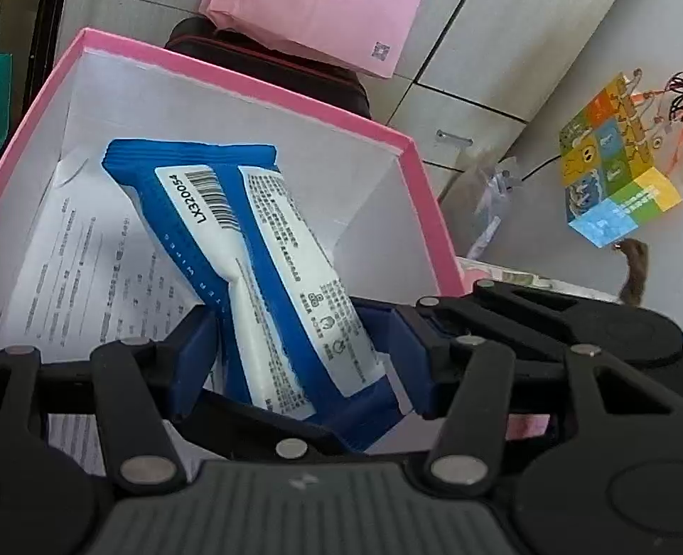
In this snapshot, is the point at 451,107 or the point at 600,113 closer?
the point at 600,113

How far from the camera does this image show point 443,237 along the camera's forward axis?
0.868 feet

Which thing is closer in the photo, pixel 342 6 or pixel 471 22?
pixel 342 6

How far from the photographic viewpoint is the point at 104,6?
2.510 feet

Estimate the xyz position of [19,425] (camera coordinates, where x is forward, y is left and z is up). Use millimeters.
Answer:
(66, 47, -24)

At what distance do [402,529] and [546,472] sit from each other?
2.1 centimetres

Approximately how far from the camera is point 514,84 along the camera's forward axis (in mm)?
1083

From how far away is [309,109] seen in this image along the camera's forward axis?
28.7 centimetres

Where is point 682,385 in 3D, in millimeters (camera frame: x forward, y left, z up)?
(132, -101, -36)

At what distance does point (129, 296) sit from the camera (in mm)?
278

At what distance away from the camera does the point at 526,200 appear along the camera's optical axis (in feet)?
3.878

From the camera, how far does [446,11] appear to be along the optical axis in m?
0.910

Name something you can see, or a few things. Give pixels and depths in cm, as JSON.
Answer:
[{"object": "open pink box", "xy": [238, 82], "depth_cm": 26.8}]

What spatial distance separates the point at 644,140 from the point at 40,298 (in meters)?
0.874

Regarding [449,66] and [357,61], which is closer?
[357,61]

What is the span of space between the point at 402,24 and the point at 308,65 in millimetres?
169

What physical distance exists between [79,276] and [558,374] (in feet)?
0.829

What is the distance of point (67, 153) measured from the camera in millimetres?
286
